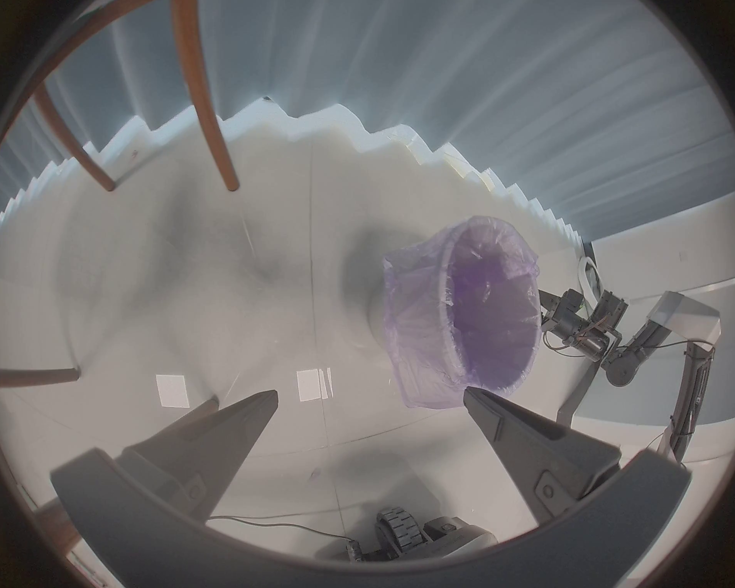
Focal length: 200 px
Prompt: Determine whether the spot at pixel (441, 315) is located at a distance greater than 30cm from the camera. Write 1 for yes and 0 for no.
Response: 0

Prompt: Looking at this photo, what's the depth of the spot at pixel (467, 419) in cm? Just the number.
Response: 47.6

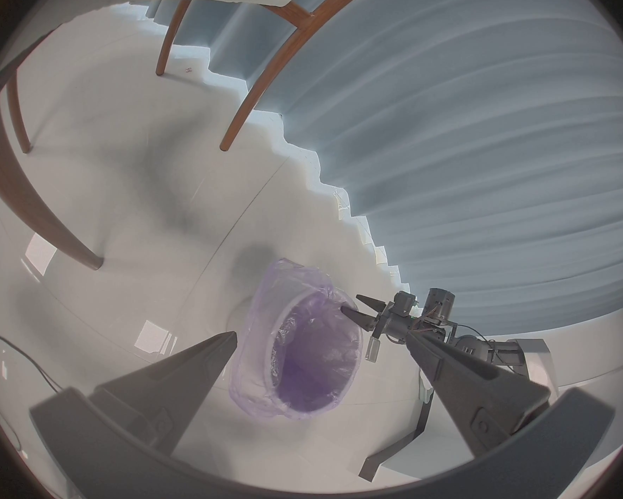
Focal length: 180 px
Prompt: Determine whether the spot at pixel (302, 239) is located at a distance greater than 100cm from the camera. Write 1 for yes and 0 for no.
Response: 0

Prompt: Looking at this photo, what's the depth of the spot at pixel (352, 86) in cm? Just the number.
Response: 37.3

